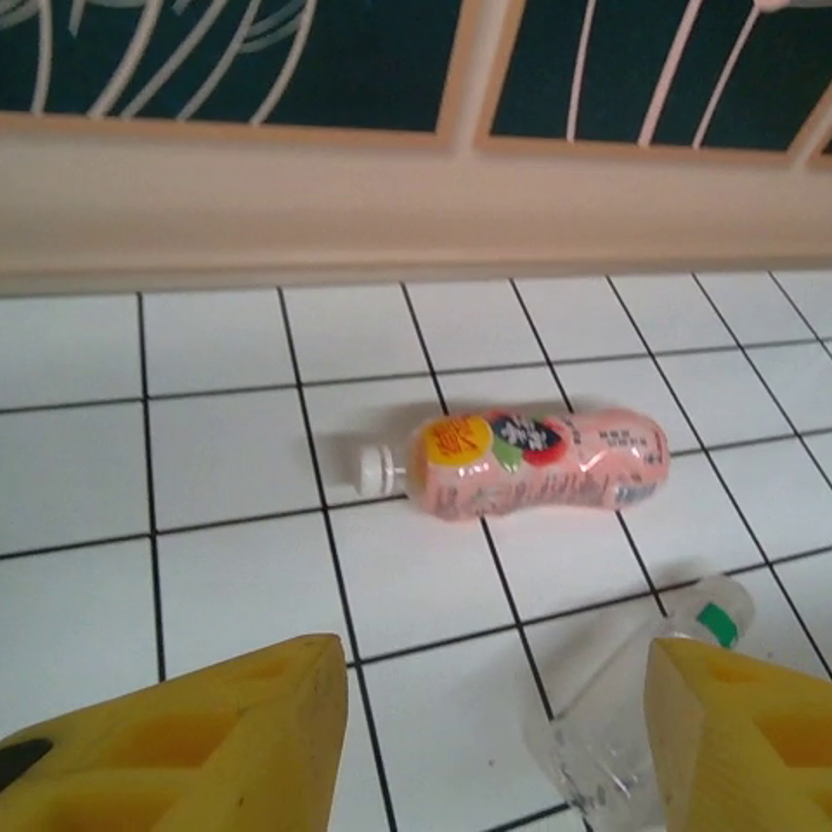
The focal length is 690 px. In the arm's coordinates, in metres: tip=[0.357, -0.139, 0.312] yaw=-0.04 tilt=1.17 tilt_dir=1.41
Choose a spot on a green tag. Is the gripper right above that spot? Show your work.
Green tag: at (718, 624)
Spot straight below the gripper: below the image
Offset right in the image ≈ 0.206 m
Offset up in the image ≈ 0.131 m
Image right, in the arm's axes = (cos(yaw), sin(yaw)) = (cos(-0.04), sin(-0.04)) = (0.999, -0.040)
Image up, in the arm's axes = (-sin(yaw), cos(yaw)) = (0.040, 0.999)
Move = offset right × image right + offset up × image up = 0.206 × (0.999, -0.040) + 0.131 × (0.040, 0.999) = (0.211, 0.123) m
Target = tip + move = (0.357, -0.139) + (0.211, 0.123) = (0.568, -0.016) m
Length of the move = √(0.211² + 0.123²) = 0.244 m
Lined up (within 0.02 m)? 0.244 ≥ 0.02, so no
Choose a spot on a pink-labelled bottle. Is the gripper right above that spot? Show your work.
Pink-labelled bottle: at (524, 463)
Spot straight below the gripper: below the image
Offset right in the image ≈ 0.084 m
Offset up in the image ≈ 0.214 m
Image right, in the arm's axes = (cos(yaw), sin(yaw)) = (cos(-0.04), sin(-0.04)) = (0.999, -0.040)
Image up, in the arm's axes = (-sin(yaw), cos(yaw)) = (0.040, 0.999)
Move = offset right × image right + offset up × image up = 0.084 × (0.999, -0.040) + 0.214 × (0.040, 0.999) = (0.092, 0.210) m
Target = tip + move = (0.357, -0.139) + (0.092, 0.210) = (0.449, 0.071) m
Length of the move = √(0.092² + 0.210²) = 0.229 m
Lined up (within 0.02 m)? 0.229 ≥ 0.02, so no
